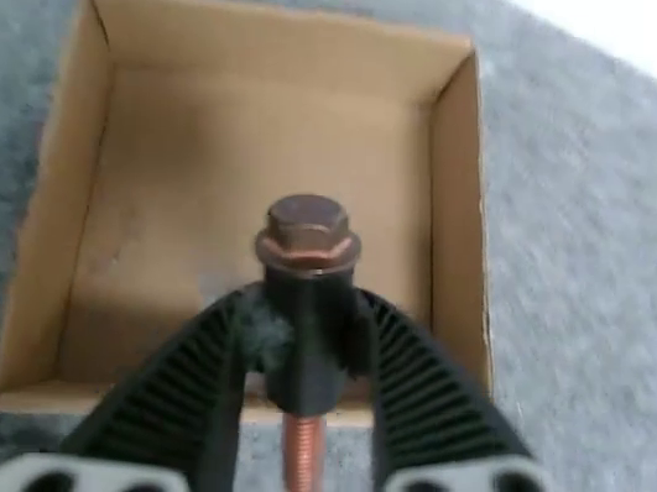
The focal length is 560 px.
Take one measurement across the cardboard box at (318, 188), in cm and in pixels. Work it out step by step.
Physical size ≈ 16.6 cm
Edge pixels: (31, 201), (479, 181)
Size in the image = √((479 - 31)² + (201 - 181)²) = 448 px
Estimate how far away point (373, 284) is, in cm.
24.7
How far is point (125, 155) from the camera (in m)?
0.25
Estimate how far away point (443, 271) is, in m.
0.24
